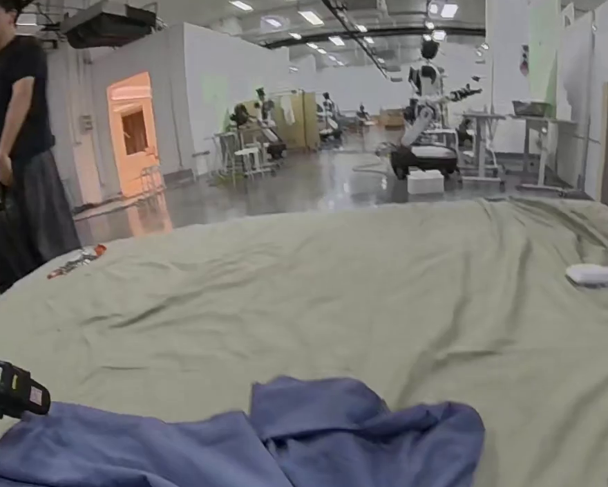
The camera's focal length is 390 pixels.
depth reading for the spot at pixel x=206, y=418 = 1.2 feet
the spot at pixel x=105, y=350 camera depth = 1.9 feet
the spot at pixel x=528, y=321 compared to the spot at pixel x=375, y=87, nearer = the spot at pixel x=528, y=321
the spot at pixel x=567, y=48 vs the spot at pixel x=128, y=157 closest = the spot at pixel x=567, y=48
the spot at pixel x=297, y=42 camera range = 23.7 feet
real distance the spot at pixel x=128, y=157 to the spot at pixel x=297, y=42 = 12.2 feet
